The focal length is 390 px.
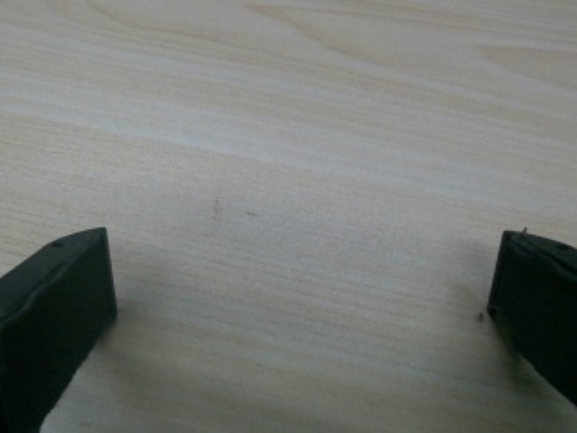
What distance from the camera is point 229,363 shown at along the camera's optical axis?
92 mm

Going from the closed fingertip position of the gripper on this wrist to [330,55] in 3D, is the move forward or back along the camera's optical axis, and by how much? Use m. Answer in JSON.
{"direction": "forward", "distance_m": 0.030}

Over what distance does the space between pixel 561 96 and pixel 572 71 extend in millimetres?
15

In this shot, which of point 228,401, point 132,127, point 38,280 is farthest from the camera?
point 132,127

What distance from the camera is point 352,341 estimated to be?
9.7 cm

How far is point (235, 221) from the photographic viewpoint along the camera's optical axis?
11.0 cm

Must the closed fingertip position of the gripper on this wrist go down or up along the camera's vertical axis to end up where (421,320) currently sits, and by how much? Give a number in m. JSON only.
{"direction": "down", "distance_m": 0.020}

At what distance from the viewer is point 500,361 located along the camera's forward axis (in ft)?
0.32

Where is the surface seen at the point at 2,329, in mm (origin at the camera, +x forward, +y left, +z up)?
(50, 38, -15)

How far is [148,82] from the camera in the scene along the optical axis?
132 millimetres

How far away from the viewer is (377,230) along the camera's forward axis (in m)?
0.11

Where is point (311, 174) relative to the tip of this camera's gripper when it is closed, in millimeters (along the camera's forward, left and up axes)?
(6, -4, 19)

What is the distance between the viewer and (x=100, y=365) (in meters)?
0.09

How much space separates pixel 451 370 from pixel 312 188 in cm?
5.9

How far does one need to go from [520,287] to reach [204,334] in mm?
70

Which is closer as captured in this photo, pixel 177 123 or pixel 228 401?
pixel 228 401

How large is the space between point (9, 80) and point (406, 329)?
14.9 cm

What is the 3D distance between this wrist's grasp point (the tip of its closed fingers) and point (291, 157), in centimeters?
2.6

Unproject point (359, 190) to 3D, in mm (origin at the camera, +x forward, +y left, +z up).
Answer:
(117, -21, 8)

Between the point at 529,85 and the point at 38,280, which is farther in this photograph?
the point at 529,85

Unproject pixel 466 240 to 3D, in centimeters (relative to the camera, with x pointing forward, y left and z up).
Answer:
(11.2, -4.9, -0.7)

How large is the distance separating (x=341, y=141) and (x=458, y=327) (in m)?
0.06

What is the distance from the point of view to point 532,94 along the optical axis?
0.459 feet

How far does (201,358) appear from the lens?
0.303 ft

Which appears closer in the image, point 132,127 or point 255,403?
point 255,403

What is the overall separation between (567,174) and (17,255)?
162mm

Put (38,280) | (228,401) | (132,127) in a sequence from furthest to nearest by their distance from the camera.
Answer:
1. (132,127)
2. (228,401)
3. (38,280)
